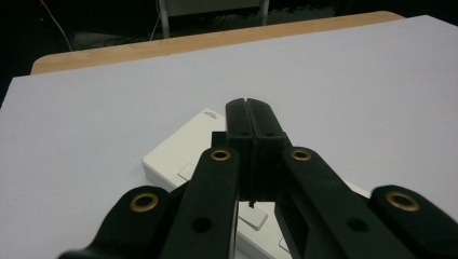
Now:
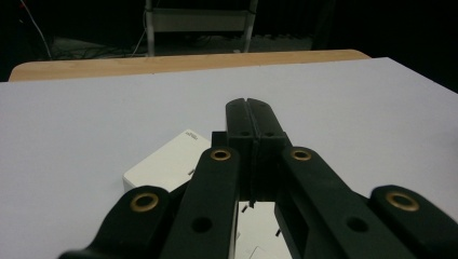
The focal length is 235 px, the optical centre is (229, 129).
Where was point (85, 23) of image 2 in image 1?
[101, 14]
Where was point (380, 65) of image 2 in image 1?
[417, 25]
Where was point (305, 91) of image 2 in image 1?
[330, 60]
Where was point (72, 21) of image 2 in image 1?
[89, 13]
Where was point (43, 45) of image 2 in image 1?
[65, 41]
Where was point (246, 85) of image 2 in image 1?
[266, 59]
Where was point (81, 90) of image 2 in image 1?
[97, 77]
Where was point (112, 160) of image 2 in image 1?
[132, 145]
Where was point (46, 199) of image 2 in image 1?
[71, 186]
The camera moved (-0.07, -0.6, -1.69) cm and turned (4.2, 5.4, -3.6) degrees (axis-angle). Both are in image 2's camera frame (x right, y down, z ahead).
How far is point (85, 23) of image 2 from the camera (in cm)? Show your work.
Same point in image 1: (101, 14)
Lens distortion: small
Corrected for the turn = (101, 14) rotated by (-4.2, -5.4, 3.6) degrees = (83, 20)
Shift in y = 20 - 23 = -3 px, too small to triangulate
Estimated depth ≈ 151.2 cm
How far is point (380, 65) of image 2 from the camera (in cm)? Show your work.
Same point in image 1: (417, 25)
Lens distortion: small
Corrected for the turn = (417, 25) rotated by (-4.2, -5.4, 3.6) degrees = (384, 61)
Shift in x = 384 - 380 = 4 px, too small to triangulate
Estimated depth ≈ 59.1 cm
